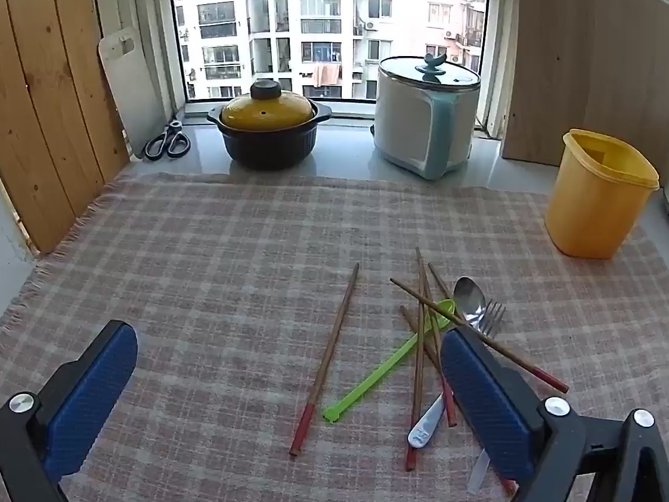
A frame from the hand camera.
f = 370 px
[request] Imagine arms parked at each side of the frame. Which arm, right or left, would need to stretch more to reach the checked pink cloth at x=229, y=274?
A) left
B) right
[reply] B) right
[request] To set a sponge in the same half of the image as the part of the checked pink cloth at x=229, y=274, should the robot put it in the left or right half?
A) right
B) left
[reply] B) left
